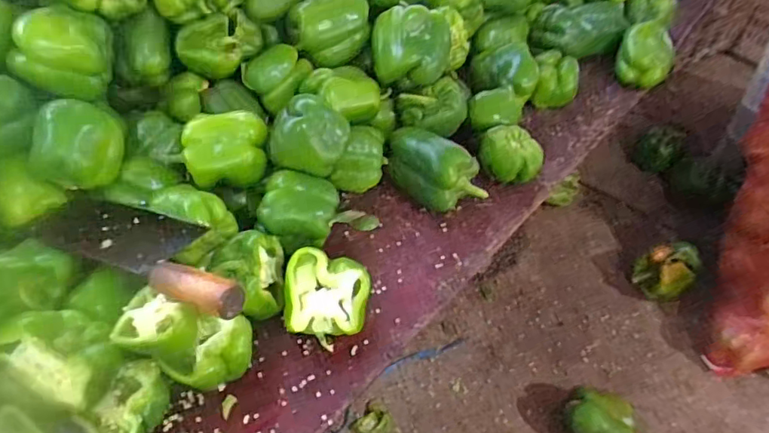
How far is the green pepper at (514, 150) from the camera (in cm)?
75.0
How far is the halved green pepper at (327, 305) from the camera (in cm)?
58.3
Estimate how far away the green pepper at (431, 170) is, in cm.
71.5
